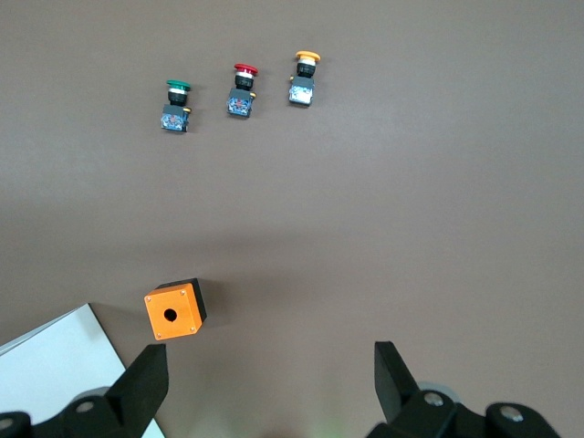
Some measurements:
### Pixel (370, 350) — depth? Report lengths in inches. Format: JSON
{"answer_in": 25.3}

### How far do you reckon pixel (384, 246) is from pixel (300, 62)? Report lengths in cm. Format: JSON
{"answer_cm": 33.4}

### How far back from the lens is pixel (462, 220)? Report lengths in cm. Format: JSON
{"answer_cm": 60.2}

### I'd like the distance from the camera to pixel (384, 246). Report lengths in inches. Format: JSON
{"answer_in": 24.1}

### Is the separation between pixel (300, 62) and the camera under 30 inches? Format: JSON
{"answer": true}

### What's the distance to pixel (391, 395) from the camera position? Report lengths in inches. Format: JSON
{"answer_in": 4.8}

